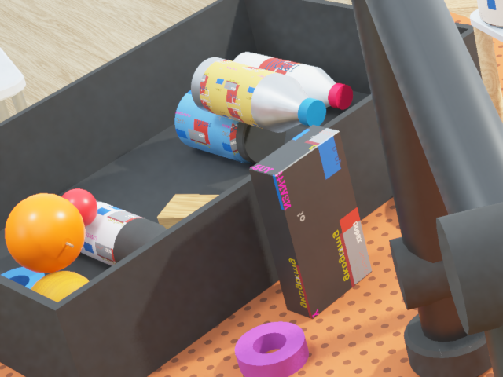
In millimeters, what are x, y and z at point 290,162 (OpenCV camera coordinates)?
(36, -23, 1287)

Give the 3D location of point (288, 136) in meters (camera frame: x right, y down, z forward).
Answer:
(0.044, -0.063, 1.691)

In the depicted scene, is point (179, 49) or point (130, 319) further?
point (179, 49)

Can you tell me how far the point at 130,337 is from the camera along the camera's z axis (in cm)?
130.6

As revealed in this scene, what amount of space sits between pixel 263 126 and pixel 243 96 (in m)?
0.04

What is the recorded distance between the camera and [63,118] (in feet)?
5.51

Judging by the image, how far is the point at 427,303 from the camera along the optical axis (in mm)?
1190

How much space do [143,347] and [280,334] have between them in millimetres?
130

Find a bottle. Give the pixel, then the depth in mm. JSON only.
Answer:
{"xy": [254, 96], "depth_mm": 1521}

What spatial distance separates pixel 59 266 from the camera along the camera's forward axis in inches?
54.35

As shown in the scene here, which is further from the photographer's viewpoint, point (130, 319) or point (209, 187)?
point (209, 187)

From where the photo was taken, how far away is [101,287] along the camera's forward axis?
127.0cm

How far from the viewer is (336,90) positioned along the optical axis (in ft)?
5.49

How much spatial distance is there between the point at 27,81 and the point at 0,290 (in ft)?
10.05

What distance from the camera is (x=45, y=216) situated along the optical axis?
53.57 inches

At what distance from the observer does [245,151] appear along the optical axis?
1.61 m

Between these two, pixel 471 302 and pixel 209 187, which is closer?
pixel 471 302

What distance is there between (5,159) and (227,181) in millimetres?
261
